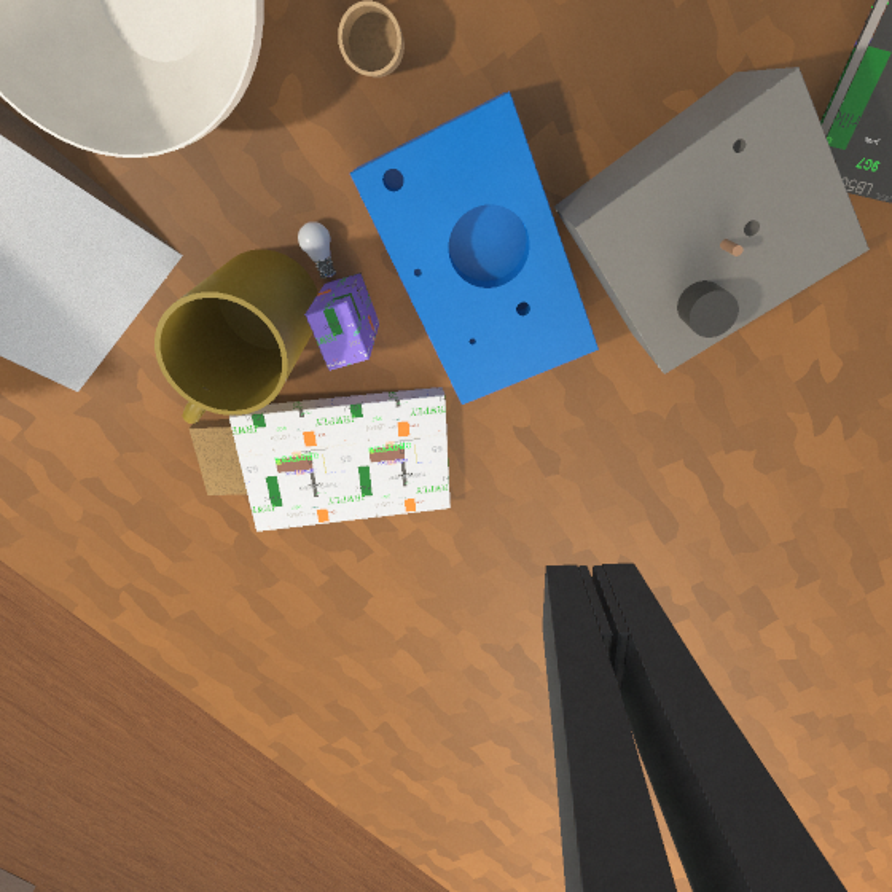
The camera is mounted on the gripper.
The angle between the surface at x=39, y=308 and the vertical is 72°.
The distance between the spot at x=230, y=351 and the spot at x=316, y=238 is 10 cm.
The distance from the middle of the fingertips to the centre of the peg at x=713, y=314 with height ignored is 13 cm.
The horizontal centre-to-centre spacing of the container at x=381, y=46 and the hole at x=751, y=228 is 23 cm.
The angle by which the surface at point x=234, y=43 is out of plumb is 47°.
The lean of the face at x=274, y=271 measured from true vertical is 0°.
